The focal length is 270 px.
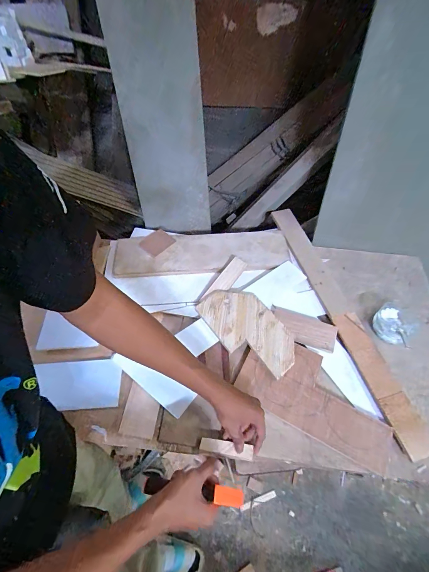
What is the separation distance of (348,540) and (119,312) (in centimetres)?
132.2

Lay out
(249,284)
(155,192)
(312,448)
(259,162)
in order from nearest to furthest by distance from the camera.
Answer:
(312,448) < (249,284) < (155,192) < (259,162)

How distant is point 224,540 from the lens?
1.030m

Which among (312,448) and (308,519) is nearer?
(312,448)

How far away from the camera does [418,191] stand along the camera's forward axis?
0.727 meters

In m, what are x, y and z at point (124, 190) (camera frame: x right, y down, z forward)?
(-0.309, -0.327, 0.923)

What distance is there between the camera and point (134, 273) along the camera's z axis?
0.723 m

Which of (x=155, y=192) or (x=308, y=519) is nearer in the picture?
(x=155, y=192)

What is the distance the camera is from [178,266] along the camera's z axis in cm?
72.5

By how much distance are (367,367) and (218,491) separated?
38.1cm

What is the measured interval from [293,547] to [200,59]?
158.1cm

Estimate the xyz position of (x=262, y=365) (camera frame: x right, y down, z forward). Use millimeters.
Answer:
(105, 172, 585)

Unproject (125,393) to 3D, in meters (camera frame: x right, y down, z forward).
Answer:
(-0.191, 0.231, 0.579)

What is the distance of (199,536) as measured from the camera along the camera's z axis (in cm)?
103.9

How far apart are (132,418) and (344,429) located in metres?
0.418

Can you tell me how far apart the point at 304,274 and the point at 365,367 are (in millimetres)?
258

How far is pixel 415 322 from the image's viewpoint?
24.98 inches

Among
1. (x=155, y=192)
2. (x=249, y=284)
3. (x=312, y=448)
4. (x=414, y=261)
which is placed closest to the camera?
(x=312, y=448)

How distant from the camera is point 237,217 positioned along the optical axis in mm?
1051

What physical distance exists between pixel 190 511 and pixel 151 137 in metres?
0.887

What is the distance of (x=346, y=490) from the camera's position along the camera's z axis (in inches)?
43.63

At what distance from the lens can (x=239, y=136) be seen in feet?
3.353

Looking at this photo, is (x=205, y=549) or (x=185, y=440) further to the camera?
(x=205, y=549)
